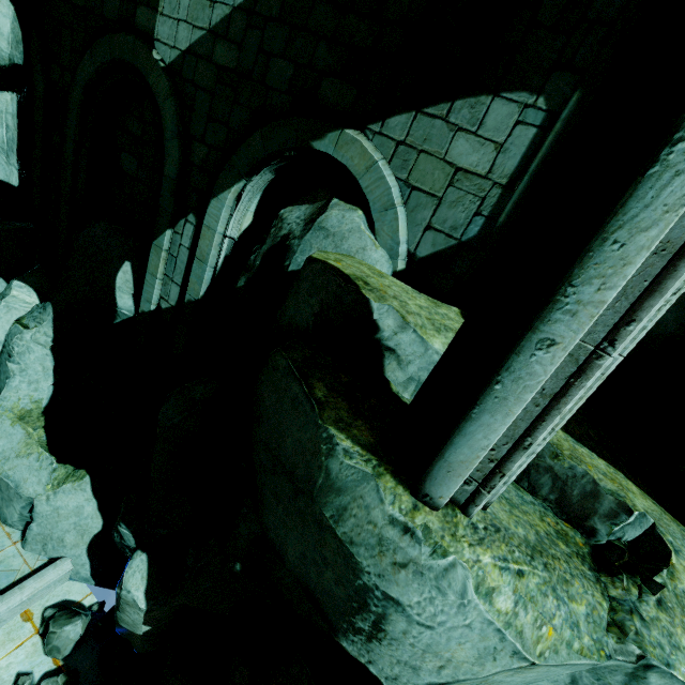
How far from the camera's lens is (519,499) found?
2502 mm

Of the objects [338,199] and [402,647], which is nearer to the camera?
[402,647]

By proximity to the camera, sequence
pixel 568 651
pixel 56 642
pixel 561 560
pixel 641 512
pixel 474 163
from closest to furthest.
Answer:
pixel 568 651, pixel 561 560, pixel 641 512, pixel 474 163, pixel 56 642

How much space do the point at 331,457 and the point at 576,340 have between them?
1517 millimetres

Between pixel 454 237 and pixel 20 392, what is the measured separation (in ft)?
33.4

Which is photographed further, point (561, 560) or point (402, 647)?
point (561, 560)

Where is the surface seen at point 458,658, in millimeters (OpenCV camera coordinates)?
(600, 1634, 1770)

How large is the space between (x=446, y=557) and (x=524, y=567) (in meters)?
0.44

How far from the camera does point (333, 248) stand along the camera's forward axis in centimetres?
498

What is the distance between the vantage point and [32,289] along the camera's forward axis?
9.02m

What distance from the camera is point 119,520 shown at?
6961mm

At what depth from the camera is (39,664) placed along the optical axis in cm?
696

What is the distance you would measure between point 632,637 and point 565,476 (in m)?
1.08

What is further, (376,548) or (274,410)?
(274,410)

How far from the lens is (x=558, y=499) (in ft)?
8.60

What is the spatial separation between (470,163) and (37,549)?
11796 mm

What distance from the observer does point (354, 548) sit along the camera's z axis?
6.47 feet

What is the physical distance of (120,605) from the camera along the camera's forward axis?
21.8 feet

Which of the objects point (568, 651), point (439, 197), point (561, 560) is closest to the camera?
point (568, 651)

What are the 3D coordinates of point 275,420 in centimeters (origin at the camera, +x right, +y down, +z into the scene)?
(-55, 64, 283)

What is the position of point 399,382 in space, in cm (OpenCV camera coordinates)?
(54, 38, 326)

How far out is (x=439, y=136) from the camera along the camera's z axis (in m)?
4.36

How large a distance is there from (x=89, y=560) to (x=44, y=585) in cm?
84
